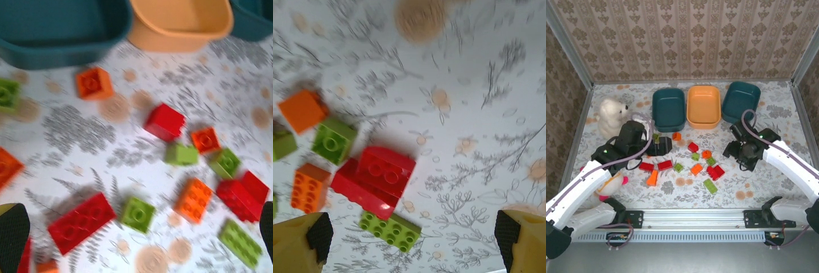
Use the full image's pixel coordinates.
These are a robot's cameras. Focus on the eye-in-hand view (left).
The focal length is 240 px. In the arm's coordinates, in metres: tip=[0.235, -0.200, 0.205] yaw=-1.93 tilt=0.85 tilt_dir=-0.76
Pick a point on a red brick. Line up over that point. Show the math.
Red brick: at (82, 222)
Spot straight below the gripper: (75, 208)
Error right in the image ~ 0.008 m
Error up in the image ~ -0.014 m
Image right, in the arm's axes = (cos(yaw), sin(yaw)) = (cos(-1.93), sin(-1.93)) = (-0.352, -0.936)
Image up, in the arm's axes = (-sin(yaw), cos(yaw)) = (0.936, -0.352)
Move = error right * image right + error up * image up = 0.008 * (-0.352, -0.936) + (-0.014) * (0.936, -0.352) = (-0.016, -0.003) m
New position = tip + move = (0.235, -0.200) + (-0.016, -0.003) = (0.219, -0.203) m
Distance to move = sqrt((-0.016)**2 + (-0.003)**2) = 0.016 m
Lined up before the move (within 0.02 m)? 0.016 < 0.02, so yes
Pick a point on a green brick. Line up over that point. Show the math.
Green brick: at (137, 214)
Spot straight below the gripper: (75, 208)
Error right in the image ~ 0.069 m
Error up in the image ~ -0.007 m
Image right, in the arm's axes = (cos(yaw), sin(yaw)) = (cos(-1.93), sin(-1.93)) = (-0.352, -0.936)
Image up, in the arm's axes = (-sin(yaw), cos(yaw)) = (0.936, -0.352)
Move = error right * image right + error up * image up = 0.069 * (-0.352, -0.936) + (-0.007) * (0.936, -0.352) = (-0.031, -0.062) m
New position = tip + move = (0.235, -0.200) + (-0.031, -0.062) = (0.204, -0.262) m
Distance to move = sqrt((-0.031)**2 + (-0.062)**2) = 0.069 m
Lined up before the move (within 0.02 m)? 0.069 >= 0.02, so no
